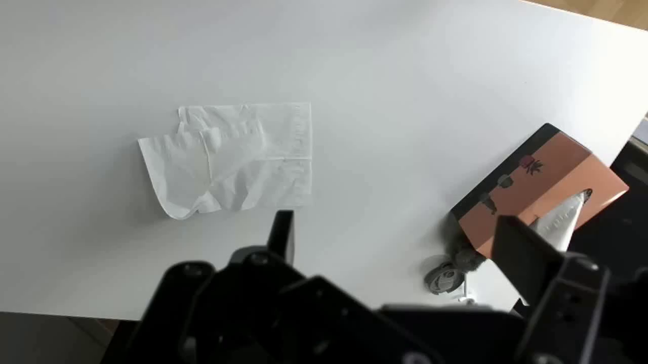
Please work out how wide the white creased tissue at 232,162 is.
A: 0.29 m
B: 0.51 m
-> A
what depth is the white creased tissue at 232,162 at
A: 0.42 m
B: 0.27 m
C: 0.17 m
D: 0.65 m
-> D
